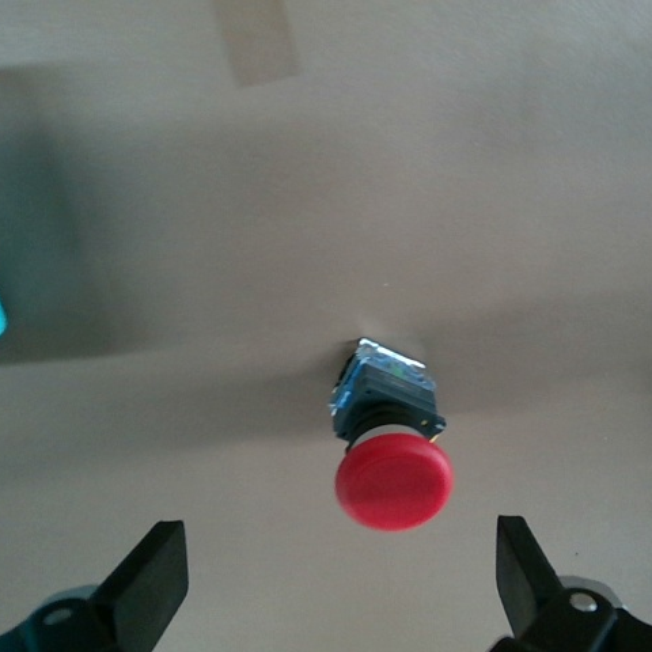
Could you tell me whether the red button located at column 393, row 482 would fit into a gap 80mm wide? Yes or no?
yes
